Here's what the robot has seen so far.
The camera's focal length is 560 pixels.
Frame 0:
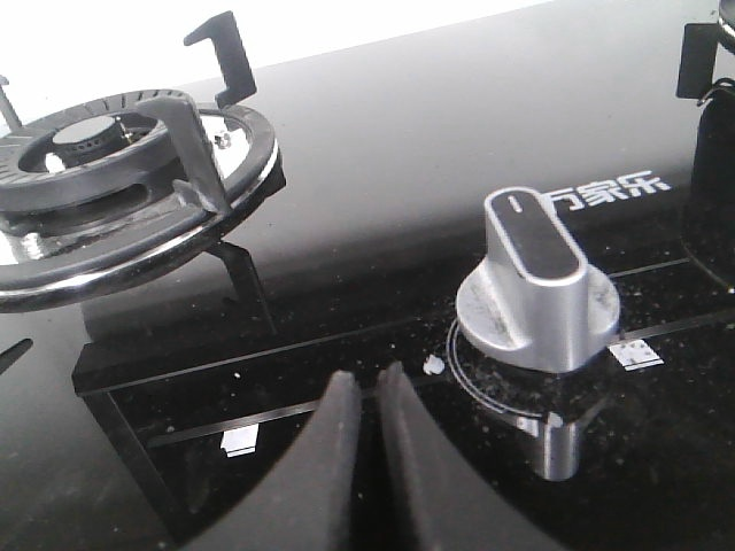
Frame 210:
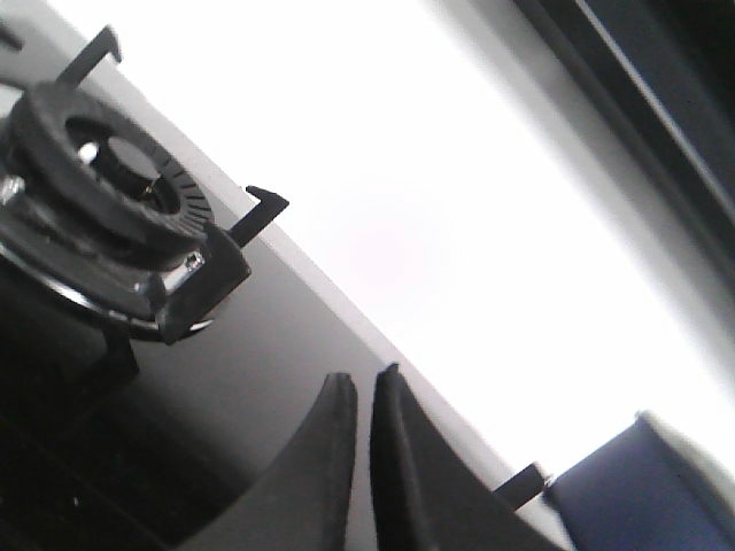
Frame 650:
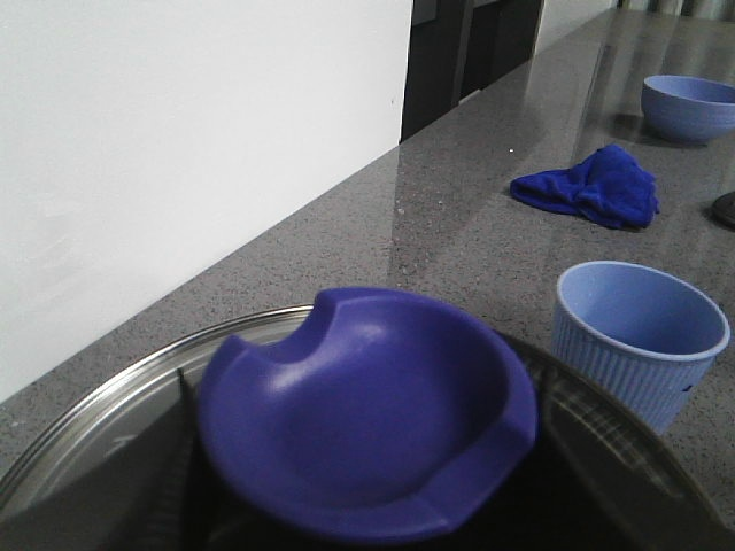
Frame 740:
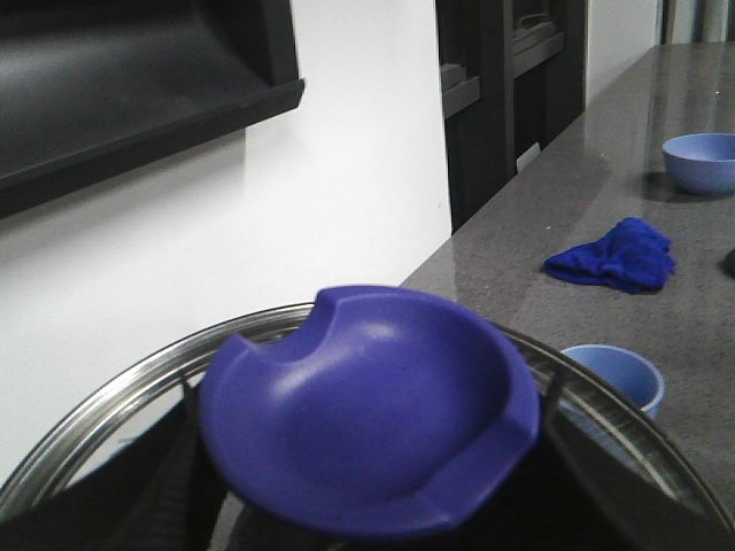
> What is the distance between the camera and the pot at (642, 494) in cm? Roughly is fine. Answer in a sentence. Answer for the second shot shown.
The pot at (642, 494) appears at a camera distance of 35 cm.
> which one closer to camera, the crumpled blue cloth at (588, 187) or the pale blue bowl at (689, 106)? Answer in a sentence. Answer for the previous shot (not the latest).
Of the crumpled blue cloth at (588, 187) and the pale blue bowl at (689, 106), nearest the camera position is the crumpled blue cloth.
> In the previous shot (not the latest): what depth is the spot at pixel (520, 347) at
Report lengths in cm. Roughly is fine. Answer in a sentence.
The spot at pixel (520, 347) has a depth from the camera of 18 cm.
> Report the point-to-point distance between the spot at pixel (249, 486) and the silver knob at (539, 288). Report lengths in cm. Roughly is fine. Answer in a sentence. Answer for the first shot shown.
The spot at pixel (249, 486) and the silver knob at (539, 288) sit about 9 cm from each other.
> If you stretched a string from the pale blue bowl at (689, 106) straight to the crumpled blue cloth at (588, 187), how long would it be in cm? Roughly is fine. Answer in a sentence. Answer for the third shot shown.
Between the pale blue bowl at (689, 106) and the crumpled blue cloth at (588, 187), the distance is 27 cm.
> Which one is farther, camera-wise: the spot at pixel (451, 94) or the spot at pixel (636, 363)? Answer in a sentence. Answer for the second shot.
Of the spot at pixel (451, 94) and the spot at pixel (636, 363), the camera is farther from the spot at pixel (636, 363).
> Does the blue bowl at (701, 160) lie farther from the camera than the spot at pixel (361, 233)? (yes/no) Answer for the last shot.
Yes
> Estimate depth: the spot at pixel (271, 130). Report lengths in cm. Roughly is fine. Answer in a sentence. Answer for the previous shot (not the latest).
The depth of the spot at pixel (271, 130) is 51 cm.
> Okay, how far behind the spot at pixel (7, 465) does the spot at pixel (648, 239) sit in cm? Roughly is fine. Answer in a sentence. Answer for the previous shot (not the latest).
With the spot at pixel (7, 465) set to zero depth, the spot at pixel (648, 239) sits at 27 cm.
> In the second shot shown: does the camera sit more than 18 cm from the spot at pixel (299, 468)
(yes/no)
No
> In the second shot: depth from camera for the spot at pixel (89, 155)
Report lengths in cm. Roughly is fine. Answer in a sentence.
Looking through the camera, the spot at pixel (89, 155) is about 28 cm away.
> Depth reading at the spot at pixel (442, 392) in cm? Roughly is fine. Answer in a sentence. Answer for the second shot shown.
The camera is separated from the spot at pixel (442, 392) by 65 cm.
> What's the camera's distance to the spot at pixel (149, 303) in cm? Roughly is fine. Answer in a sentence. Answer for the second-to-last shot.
The distance between the lens and the spot at pixel (149, 303) is 44 cm.
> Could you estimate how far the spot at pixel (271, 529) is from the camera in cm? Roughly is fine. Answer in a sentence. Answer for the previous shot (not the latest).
The spot at pixel (271, 529) is at a depth of 8 cm.
